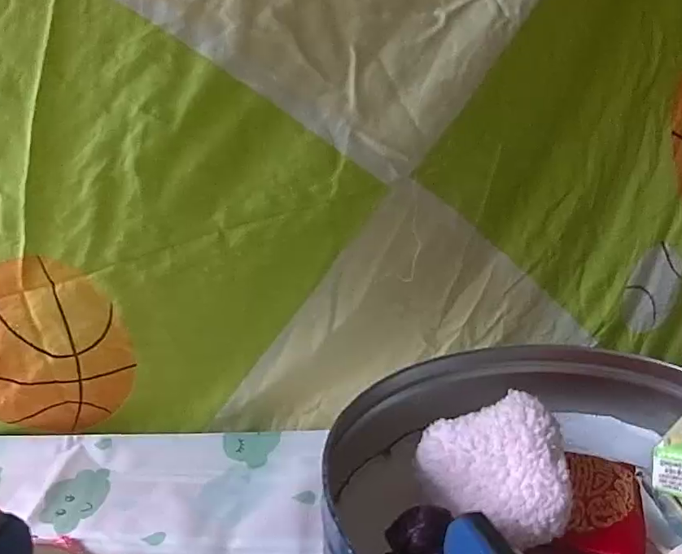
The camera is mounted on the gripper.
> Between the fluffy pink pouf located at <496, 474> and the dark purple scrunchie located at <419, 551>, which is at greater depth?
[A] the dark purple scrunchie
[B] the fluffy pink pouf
[B]
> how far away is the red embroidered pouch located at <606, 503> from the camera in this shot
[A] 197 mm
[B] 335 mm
[A]
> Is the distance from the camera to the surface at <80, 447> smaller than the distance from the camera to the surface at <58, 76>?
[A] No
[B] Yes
[A]
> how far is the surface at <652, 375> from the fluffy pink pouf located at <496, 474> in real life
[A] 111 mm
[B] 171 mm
[B]
